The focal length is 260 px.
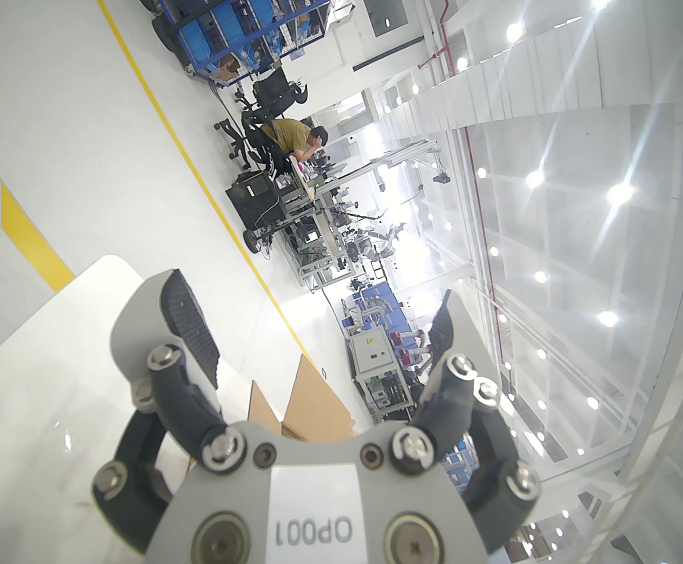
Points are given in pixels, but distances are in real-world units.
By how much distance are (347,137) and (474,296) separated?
17.850 ft

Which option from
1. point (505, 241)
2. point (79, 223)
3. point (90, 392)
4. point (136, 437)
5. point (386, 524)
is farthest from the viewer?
point (505, 241)

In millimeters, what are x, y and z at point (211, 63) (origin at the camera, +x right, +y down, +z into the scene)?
(-1330, -2501, 2840)

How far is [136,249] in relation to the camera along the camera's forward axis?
129.8 centimetres

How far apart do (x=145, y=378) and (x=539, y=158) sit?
550.9cm

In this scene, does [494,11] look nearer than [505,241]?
Yes

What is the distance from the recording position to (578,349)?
4.36m

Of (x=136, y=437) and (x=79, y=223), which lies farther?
(x=79, y=223)

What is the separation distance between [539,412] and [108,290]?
8736 millimetres

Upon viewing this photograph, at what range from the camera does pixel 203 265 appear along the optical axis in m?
1.83

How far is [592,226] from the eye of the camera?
3499 millimetres

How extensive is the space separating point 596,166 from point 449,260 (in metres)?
4.14

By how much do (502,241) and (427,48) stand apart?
4564mm

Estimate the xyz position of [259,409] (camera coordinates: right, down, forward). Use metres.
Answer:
(-0.131, 0.265, 0.507)

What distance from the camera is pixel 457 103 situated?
4.09 meters

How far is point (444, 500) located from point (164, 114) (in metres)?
2.82

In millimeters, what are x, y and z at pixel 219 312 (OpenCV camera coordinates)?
(-749, 245, 1810)

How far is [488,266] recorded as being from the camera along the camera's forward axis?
20.044 feet

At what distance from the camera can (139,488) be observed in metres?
0.07

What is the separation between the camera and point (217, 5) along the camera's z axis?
7.566 ft

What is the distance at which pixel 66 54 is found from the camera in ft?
3.96

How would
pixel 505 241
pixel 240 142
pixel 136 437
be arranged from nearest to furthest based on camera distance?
pixel 136 437, pixel 240 142, pixel 505 241
